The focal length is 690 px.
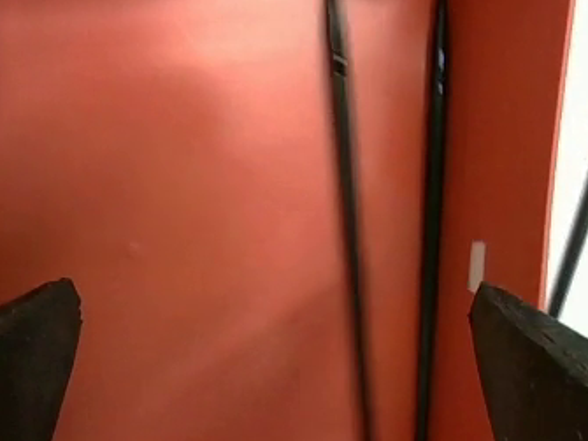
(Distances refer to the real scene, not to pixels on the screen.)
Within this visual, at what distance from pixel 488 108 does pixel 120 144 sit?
0.343 ft

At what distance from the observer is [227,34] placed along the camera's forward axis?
199 mm

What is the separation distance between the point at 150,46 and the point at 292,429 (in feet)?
0.405

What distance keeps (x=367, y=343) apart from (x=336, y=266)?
0.027 meters

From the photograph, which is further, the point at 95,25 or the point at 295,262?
the point at 295,262

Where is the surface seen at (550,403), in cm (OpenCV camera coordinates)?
(3.9, 2.8, 10.4)

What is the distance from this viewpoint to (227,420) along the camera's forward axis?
213mm

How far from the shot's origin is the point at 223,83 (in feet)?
0.660

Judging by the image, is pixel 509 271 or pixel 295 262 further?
pixel 295 262

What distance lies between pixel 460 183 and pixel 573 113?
11.8cm

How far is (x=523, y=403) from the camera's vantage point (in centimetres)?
11.6

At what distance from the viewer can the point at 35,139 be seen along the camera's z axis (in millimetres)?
193

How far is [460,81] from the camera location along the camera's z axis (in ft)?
0.663

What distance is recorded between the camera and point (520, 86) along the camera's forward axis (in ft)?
0.564

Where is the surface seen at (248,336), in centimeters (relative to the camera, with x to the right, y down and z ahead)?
(-1.4, 3.6, 21.3)

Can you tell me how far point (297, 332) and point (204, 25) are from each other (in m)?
0.097

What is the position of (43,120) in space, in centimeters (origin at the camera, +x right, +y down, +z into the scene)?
(-7.0, -2.8, 19.3)

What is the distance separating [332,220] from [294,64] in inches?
1.93

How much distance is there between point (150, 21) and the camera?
193 millimetres

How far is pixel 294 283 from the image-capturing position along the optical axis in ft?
0.702

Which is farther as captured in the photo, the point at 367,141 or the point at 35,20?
the point at 367,141
